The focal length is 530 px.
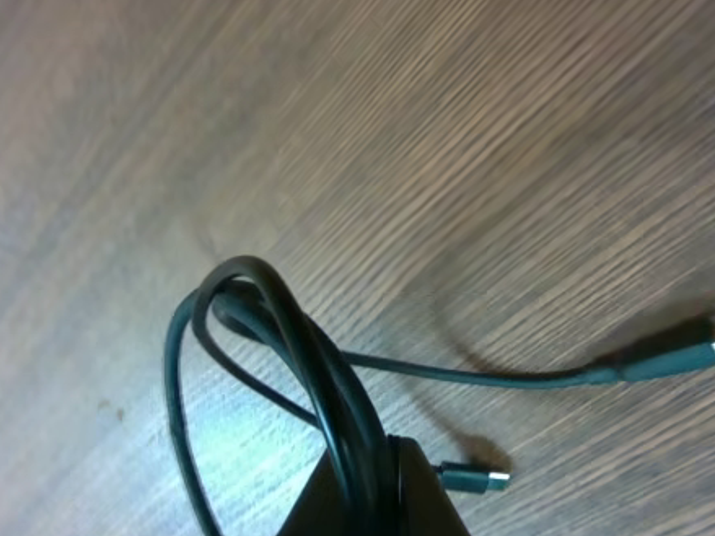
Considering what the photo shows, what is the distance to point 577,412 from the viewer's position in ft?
0.53

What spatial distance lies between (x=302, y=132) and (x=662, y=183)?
129mm

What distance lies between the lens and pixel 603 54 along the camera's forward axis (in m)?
0.16

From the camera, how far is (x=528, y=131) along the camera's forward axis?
169 mm

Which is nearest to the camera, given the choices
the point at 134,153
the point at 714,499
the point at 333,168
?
the point at 714,499

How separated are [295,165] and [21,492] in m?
0.25

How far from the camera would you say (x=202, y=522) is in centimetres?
23.7

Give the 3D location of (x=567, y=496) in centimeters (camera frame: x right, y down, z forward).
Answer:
(6.7, 7.2, 16.4)

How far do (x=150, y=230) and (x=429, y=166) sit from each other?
0.460ft

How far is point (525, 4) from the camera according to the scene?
16.9 cm

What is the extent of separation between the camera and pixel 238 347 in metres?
0.23

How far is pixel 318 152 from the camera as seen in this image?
0.21 m

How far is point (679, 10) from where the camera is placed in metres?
0.15

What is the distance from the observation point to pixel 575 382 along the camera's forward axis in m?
0.16

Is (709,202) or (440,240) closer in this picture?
(709,202)

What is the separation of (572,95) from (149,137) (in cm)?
18.8

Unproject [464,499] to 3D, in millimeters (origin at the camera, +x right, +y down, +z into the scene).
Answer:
(37, 80, 180)

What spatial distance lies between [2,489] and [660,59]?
38.5 centimetres

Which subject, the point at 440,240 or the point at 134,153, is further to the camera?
the point at 134,153

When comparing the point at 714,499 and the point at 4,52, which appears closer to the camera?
the point at 714,499

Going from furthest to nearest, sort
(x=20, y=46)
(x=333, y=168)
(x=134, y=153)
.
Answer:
(x=20, y=46) > (x=134, y=153) > (x=333, y=168)

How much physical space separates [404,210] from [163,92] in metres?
0.14

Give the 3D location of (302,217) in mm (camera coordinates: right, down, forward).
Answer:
(-22, -20, 211)
